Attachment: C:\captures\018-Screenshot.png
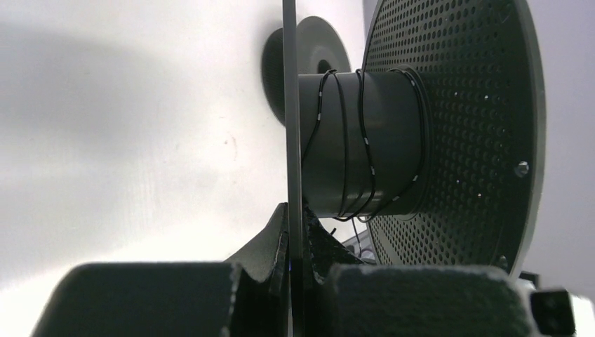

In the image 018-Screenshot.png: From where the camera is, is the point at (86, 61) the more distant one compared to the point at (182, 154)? nope
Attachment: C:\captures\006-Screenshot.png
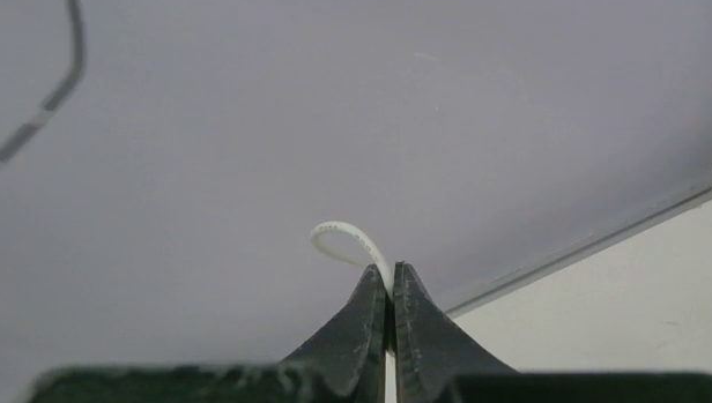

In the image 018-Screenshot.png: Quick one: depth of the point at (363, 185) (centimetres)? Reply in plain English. Seen from the camera, the point at (363, 185) lies at a depth of 15 cm.
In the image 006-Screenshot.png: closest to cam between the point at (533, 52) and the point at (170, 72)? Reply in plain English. In the depth comparison of the point at (533, 52) and the point at (170, 72), the closer one is the point at (170, 72).
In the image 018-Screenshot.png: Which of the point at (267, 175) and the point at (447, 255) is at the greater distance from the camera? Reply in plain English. In terms of distance to the camera, between the point at (267, 175) and the point at (447, 255) the larger belongs to the point at (267, 175).
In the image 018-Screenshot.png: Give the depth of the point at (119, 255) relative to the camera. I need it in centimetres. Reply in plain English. The estimated depth of the point at (119, 255) from the camera is 33 cm.
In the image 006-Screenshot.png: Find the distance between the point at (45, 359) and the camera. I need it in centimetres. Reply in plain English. Measured from the camera, the point at (45, 359) is 49 cm away.
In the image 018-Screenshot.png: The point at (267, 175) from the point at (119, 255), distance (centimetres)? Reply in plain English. The distance separating the point at (267, 175) and the point at (119, 255) is roughly 25 cm.
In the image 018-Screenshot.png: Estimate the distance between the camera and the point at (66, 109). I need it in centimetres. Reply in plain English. The range from the camera to the point at (66, 109) is 29 cm.
